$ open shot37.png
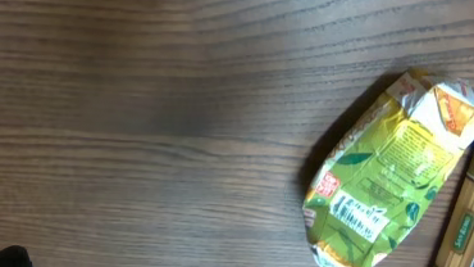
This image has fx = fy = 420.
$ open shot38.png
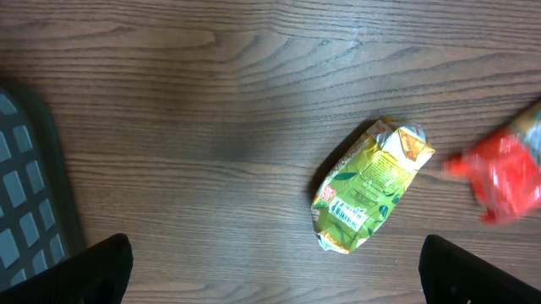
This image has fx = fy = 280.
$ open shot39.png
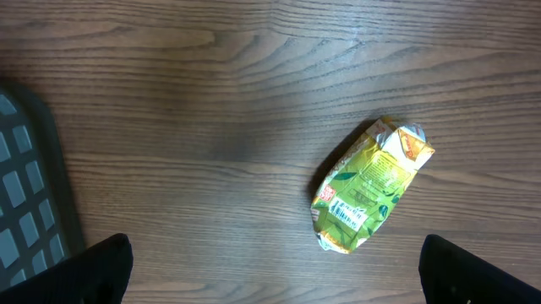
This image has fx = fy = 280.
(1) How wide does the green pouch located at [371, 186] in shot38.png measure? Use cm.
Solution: about 6.5 centimeters
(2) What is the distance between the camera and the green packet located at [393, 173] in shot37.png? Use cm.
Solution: about 24.6 centimeters
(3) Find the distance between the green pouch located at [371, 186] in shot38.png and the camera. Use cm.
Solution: about 24.4 centimeters
